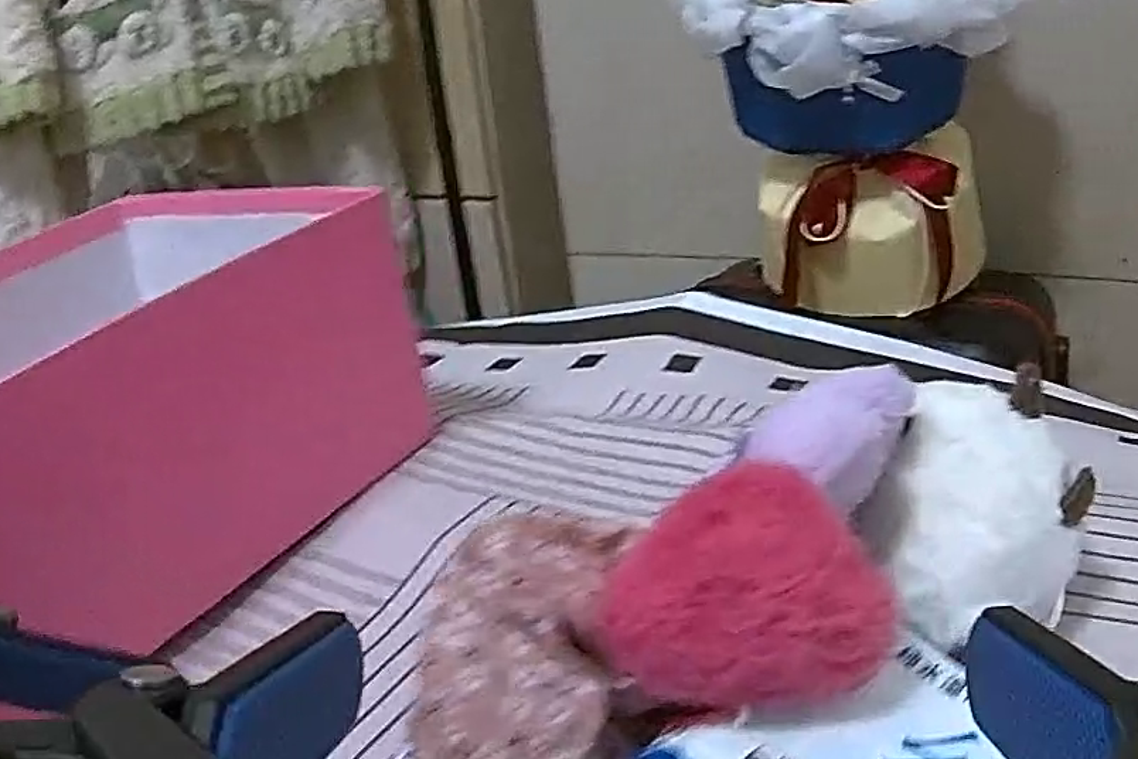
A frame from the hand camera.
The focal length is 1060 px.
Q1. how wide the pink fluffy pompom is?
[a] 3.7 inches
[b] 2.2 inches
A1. b

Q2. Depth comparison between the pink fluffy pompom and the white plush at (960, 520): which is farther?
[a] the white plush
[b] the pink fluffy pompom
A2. a

